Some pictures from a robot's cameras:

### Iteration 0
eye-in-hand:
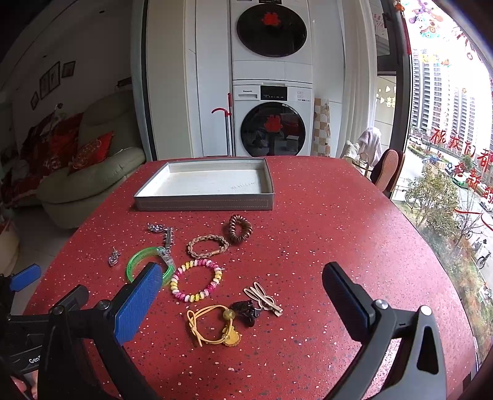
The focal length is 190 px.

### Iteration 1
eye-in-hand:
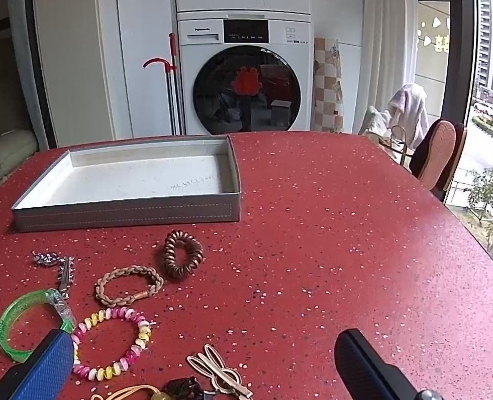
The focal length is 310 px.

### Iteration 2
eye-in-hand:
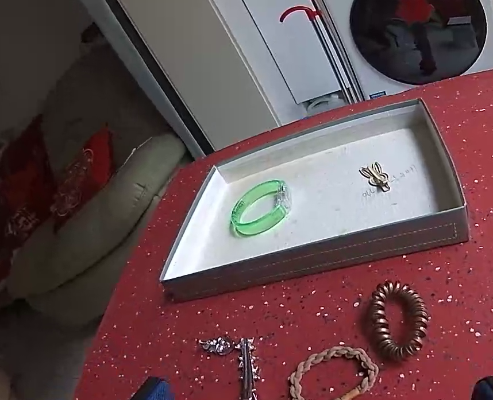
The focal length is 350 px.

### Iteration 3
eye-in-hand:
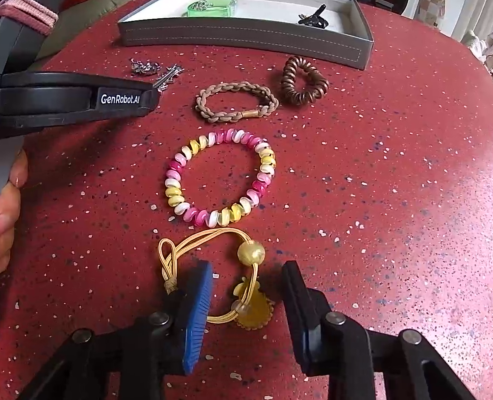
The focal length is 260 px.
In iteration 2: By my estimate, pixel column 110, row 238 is 112.9 centimetres from the camera.
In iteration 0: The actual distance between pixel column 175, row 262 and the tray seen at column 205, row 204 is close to 13.8 centimetres.
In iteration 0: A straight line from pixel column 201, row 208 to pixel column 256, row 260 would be 16.2 centimetres long.
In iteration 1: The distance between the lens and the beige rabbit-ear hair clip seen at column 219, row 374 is 18.6 centimetres.
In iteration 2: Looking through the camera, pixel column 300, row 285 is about 29.3 centimetres away.
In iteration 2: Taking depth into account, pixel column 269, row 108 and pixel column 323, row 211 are 85.1 centimetres apart.
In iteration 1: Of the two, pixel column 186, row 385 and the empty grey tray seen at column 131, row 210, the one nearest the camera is pixel column 186, row 385.
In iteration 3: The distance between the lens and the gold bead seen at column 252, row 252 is 12.6 centimetres.
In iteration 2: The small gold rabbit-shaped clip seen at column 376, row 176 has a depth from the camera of 34.0 centimetres.
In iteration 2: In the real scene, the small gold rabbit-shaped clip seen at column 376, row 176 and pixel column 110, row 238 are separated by 99.3 centimetres, point to point.
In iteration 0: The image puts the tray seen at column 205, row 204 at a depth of 36.1 centimetres.
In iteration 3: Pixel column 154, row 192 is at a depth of 15.4 centimetres.
